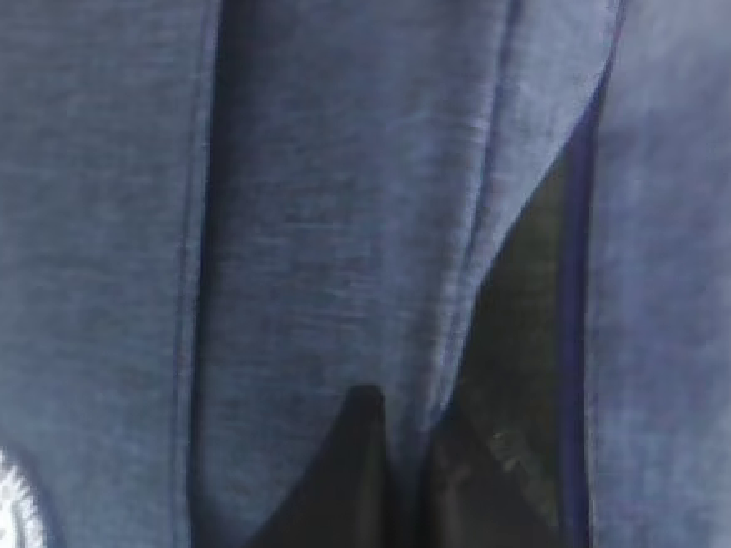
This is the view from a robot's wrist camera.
larger camera distance the surface at (x=517, y=522) or the surface at (x=387, y=407): The surface at (x=387, y=407)
camera range to the surface at (x=420, y=453): 10 centimetres
camera range to the surface at (x=345, y=493): 9 centimetres
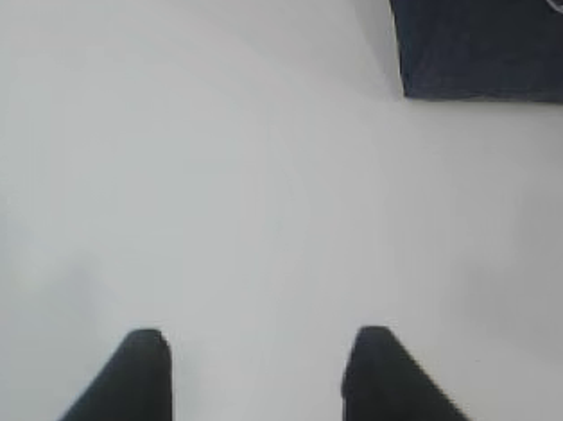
larger camera distance the surface at (x=312, y=95) or the surface at (x=260, y=389): The surface at (x=312, y=95)
camera range to the surface at (x=558, y=393): 37 centimetres
camera range to the surface at (x=289, y=217): 42 centimetres
